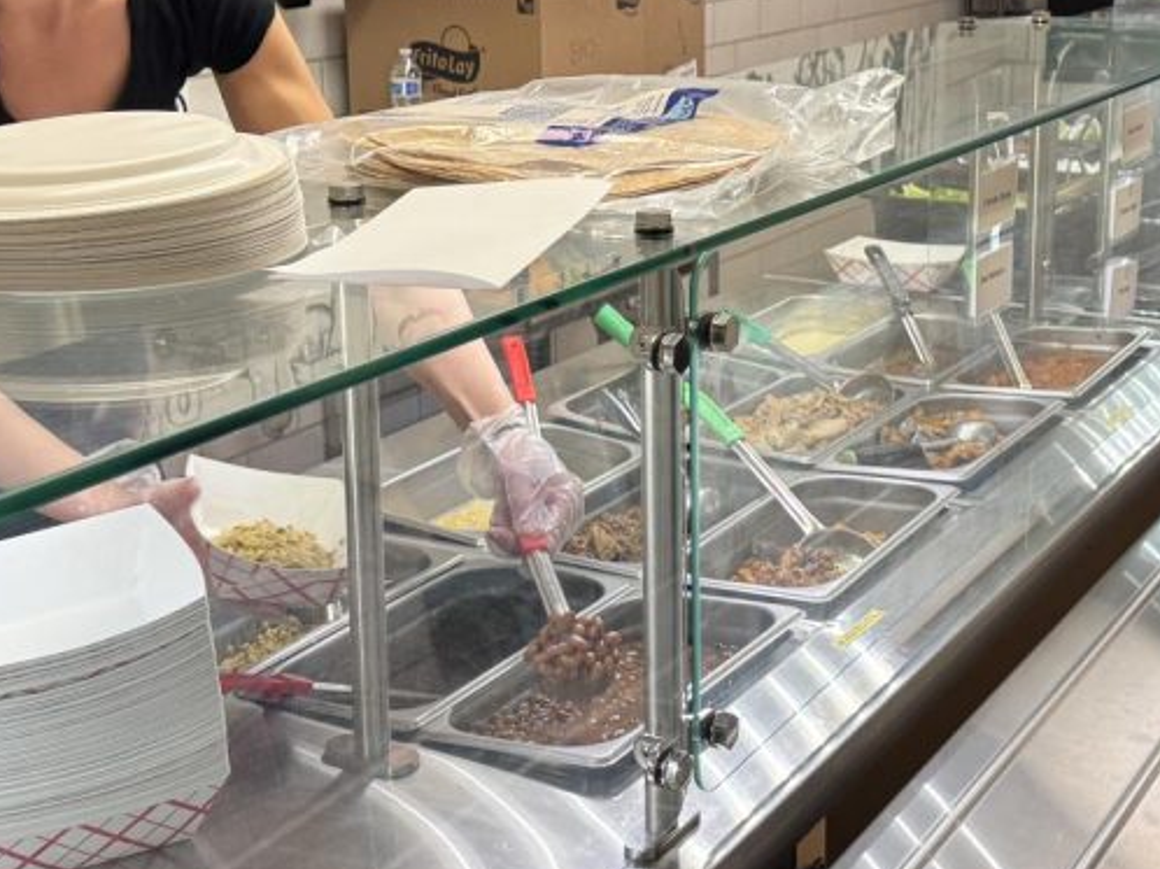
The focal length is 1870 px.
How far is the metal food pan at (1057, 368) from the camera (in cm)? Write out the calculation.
Edge pixels: (943, 388), (1145, 333)
True span ≈ 29.1 cm
Span in the image = √((1145 − 943)² + (388 − 333)²) = 209 px
Depth = focal length × true span / span in the image = 1870 × 29.1 / 209 = 260.4 cm
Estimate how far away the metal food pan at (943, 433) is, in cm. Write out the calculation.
Edge pixels: (835, 460), (1052, 406)
True span ≈ 27.6 cm
Span in the image = √((1052 − 835)² + (460 − 406)²) = 224 px
Depth = focal length × true span / span in the image = 1870 × 27.6 / 224 = 230.4 cm
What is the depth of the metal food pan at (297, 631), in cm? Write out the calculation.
Edge pixels: (218, 643), (456, 554)
True span ≈ 20.8 cm
Span in the image = √((456 − 218)² + (643 − 554)²) = 254 px
Depth = focal length × true span / span in the image = 1870 × 20.8 / 254 = 153.1 cm
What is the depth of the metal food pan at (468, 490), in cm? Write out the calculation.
Edge pixels: (403, 488), (614, 488)
True span ≈ 18.4 cm
Span in the image = 614 − 403 = 211 px
Depth = focal length × true span / span in the image = 1870 × 18.4 / 211 = 163.1 cm
